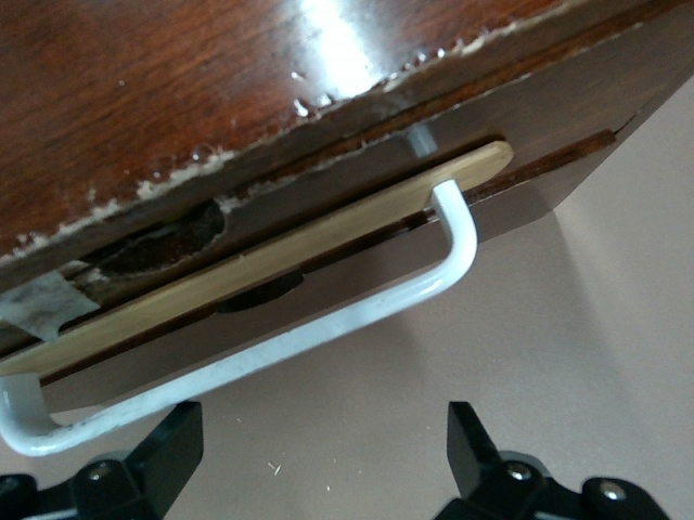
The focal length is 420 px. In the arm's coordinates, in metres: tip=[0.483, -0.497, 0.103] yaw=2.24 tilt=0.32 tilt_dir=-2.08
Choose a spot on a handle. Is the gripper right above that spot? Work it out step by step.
Handle: pixel (326, 337)
Spot straight below the gripper: (357, 395)
Error right in the image: about 0.009 m, ignoring height (the point only appears left of the landing spot because of the viewpoint)
Error up in the image: about 0.031 m
Image right, in the arm's axes = (cos(yaw), sin(yaw)) = (cos(2.24), sin(2.24)) = (-0.620, 0.784)
Image up, in the arm's axes = (-sin(yaw), cos(yaw)) = (-0.784, -0.620)
Move = error right * image right + error up * image up = 0.009 * (-0.620, 0.784) + 0.031 * (-0.784, -0.620) = (-0.030, -0.012) m
Goal = tip + move = (0.483, -0.497) + (-0.030, -0.012) = (0.453, -0.509) m
Distance to move = sqrt((-0.030)^2 + (-0.012)^2) = 0.032 m
Lined up (within 0.02 m)? 0.032 >= 0.02, so no
